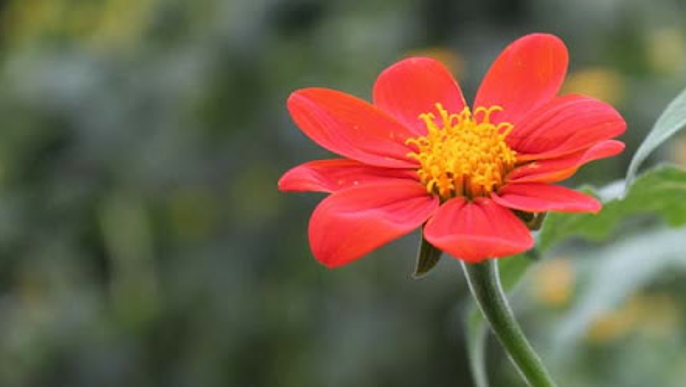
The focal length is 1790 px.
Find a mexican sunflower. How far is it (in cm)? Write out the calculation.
Position in the image: (450, 156)
Edges: (283, 190), (621, 118)
Size in pixels = sqrt((621 - 283)^2 + (190 - 118)^2) = 346 px
True size: about 7.1 cm
Depth = focal length * true size / size in pixels = 1790 * 7.1 / 346 = 36.7 cm
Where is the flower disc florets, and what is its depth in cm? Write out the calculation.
Position in the image: (463, 153)
Edges: (408, 156), (514, 151)
Size in pixels = sqrt((514 - 408)^2 + (156 - 151)^2) = 106 px
True size: about 2.2 cm
Depth = focal length * true size / size in pixels = 1790 * 2.2 / 106 = 37.2 cm
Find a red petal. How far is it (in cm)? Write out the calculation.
Position in the image: (337, 176)
Edges: (280, 179), (415, 171)
Size in pixels = sqrt((415 - 280)^2 + (179 - 171)^2) = 135 px
True size: about 2.7 cm
Depth = focal length * true size / size in pixels = 1790 * 2.7 / 135 = 35.8 cm
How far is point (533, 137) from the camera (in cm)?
37.5
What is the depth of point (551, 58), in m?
0.37
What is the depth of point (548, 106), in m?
0.37
